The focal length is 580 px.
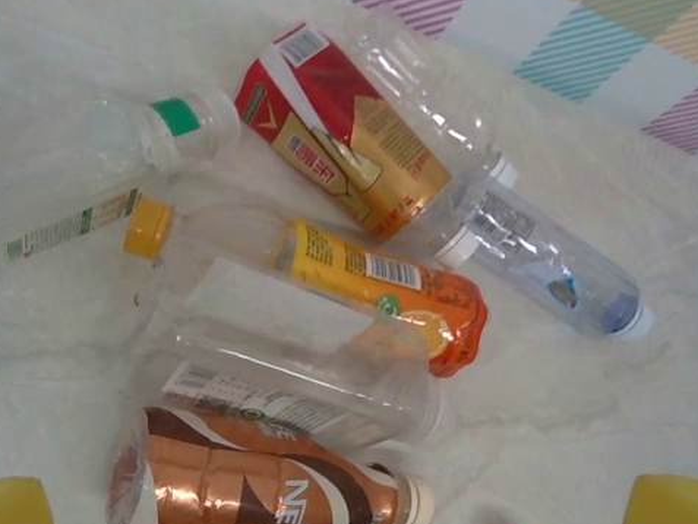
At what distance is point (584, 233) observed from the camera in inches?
20.02

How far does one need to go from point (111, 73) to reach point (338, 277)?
20.3 cm

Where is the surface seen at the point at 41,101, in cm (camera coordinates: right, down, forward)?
(-18.1, -9.4, 33.6)

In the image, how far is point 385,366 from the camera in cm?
27.3

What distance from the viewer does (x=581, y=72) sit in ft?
1.866

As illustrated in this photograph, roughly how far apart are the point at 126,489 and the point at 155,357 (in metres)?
0.056

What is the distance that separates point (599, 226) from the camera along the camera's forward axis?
1.710ft

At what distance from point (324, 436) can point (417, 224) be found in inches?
5.70

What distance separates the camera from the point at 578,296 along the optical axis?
422mm

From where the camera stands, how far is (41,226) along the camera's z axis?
261 mm

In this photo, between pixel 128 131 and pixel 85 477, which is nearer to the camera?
pixel 85 477

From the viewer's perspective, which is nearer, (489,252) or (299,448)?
(299,448)

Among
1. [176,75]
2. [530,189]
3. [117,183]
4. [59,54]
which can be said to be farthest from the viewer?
[530,189]

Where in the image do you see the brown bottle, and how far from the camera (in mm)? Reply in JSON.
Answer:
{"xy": [268, 486], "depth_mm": 244}

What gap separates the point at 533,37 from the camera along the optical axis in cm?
53.5

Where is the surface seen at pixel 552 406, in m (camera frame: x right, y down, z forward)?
(0.146, 0.104, 0.411)

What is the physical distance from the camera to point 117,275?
1.028 ft

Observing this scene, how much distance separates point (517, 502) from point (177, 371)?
0.798 feet
